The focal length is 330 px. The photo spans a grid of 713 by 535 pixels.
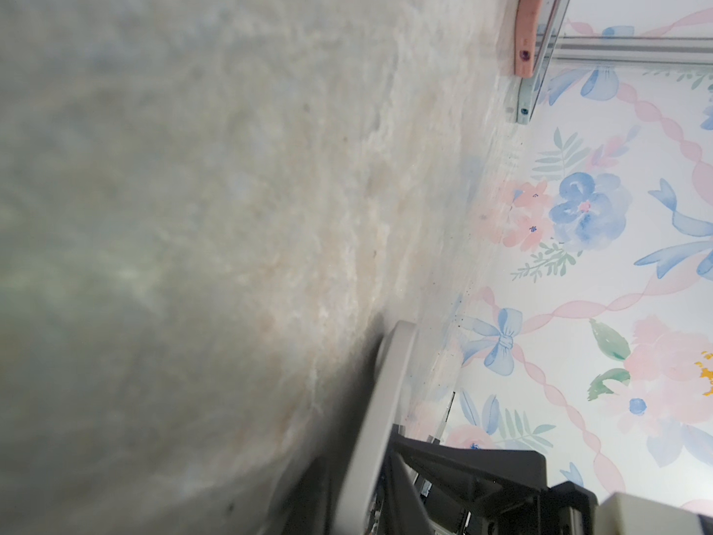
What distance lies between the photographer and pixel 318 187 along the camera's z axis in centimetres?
5.8

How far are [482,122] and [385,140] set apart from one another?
0.120m

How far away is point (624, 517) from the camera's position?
10.2 cm

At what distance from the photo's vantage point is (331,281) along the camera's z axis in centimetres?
7.1

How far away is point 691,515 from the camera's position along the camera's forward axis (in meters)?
0.094

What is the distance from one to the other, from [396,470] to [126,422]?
67 mm

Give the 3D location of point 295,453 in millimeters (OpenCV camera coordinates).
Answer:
(-15, 42, 78)

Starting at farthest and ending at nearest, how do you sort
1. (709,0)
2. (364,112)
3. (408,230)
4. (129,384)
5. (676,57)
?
(676,57), (709,0), (408,230), (364,112), (129,384)

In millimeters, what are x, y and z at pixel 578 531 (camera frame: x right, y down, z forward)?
(107, 119, 155)

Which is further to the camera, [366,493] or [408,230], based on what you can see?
[408,230]

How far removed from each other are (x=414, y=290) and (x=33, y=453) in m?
0.123

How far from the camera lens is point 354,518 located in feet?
0.228

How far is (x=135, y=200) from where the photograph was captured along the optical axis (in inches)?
1.24

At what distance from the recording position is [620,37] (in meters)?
0.649

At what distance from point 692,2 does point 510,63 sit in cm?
62.8

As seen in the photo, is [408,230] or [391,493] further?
[408,230]

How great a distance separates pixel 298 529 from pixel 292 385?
0.087ft

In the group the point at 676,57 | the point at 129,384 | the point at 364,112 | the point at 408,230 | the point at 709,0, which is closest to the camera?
the point at 129,384

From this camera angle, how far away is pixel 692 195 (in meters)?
0.623

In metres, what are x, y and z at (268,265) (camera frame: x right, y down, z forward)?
(-0.014, 0.000, 0.051)

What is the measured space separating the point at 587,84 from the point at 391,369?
2.766ft

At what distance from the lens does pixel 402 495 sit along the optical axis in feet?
0.241

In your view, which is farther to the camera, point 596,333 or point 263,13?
point 596,333
